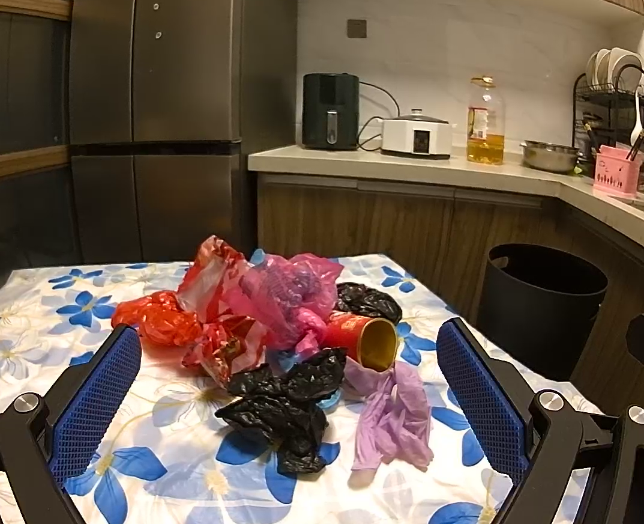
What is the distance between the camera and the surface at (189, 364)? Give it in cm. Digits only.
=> 36.1
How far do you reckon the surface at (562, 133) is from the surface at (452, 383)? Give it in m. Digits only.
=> 1.744
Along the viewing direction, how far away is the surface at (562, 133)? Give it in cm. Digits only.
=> 133.9
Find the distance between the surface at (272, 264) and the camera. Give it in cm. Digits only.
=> 35.2
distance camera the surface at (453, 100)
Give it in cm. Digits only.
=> 139.6
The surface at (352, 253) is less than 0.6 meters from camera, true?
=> No.
